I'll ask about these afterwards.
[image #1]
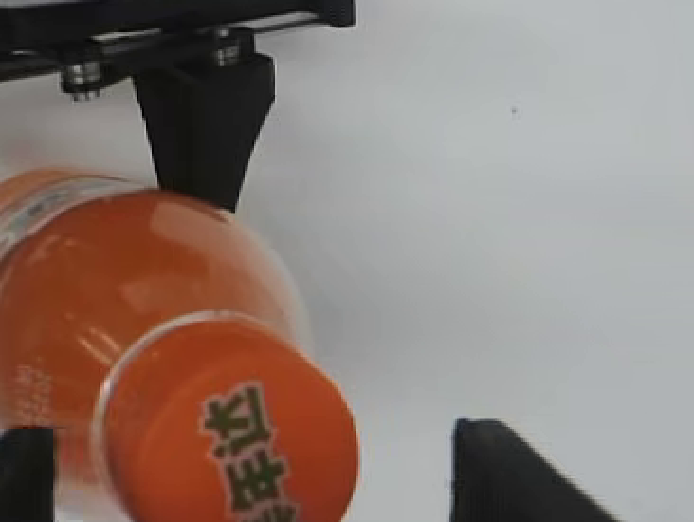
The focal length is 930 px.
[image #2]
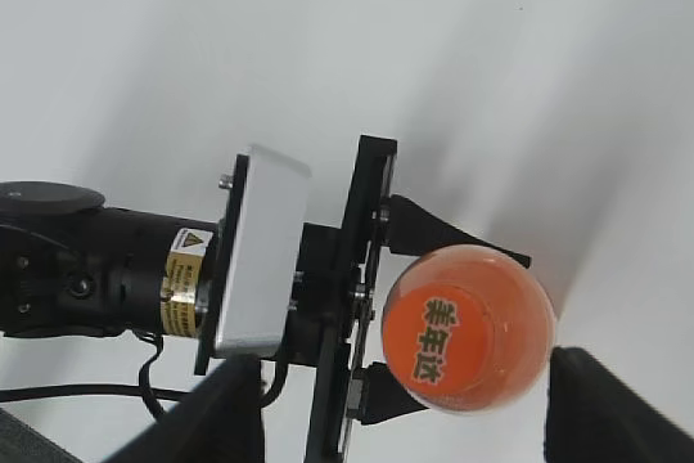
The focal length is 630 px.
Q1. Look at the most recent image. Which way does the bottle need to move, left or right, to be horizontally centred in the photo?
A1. Left

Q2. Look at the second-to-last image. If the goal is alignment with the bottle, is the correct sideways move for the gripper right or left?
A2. Left

